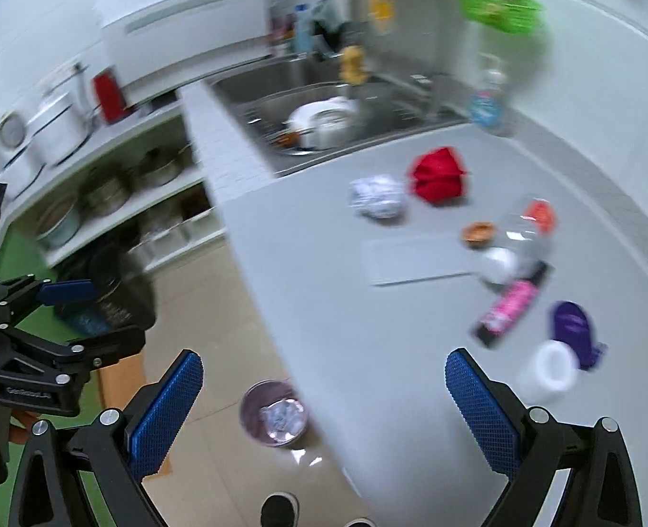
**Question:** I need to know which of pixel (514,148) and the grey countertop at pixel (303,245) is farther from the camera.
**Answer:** pixel (514,148)

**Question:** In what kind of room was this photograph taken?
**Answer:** The photograph was taken in a kitchen.

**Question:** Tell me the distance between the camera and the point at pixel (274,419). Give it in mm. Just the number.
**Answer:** 887

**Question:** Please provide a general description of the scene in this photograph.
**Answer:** The photograph looks down on a kitchen, with the jaws of a black gripper bearing blue textured pads visible along the lower part of the view. Various small items, including crumpled material, a clear bottle and a pink and black tube-like object, lie on a pale work surface near a metal sink. Open shelves holding pots and a tiled floor with a small round container are visible to the left.

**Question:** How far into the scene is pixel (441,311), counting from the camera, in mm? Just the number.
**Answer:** 248

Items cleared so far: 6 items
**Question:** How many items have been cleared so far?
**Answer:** So far, 6 items have been cleared.

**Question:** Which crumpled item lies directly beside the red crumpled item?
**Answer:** A crumpled white or silvery item lies next to the red one.

